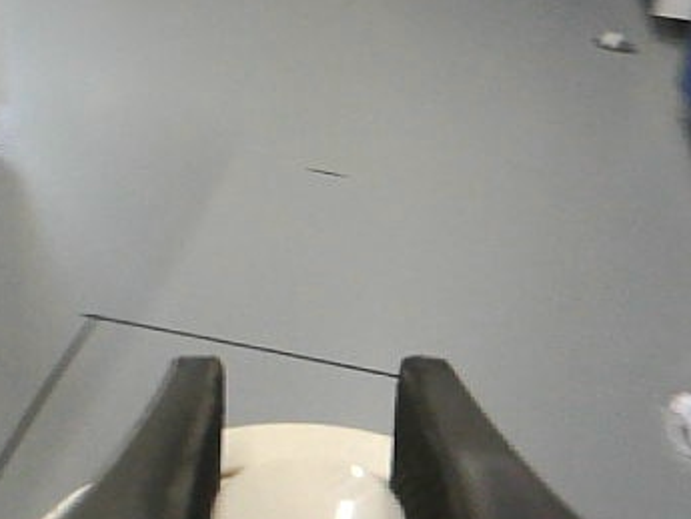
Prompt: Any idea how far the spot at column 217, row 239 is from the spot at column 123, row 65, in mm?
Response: roughly 1040 millimeters

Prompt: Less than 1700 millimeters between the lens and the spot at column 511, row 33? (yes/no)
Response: no

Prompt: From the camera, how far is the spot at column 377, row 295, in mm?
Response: roughly 2006 millimeters

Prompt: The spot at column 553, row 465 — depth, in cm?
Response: roughly 165.8 centimeters

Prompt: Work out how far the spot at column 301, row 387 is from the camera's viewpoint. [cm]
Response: roughly 172.6 centimeters

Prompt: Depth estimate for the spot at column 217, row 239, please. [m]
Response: roughly 2.121 meters

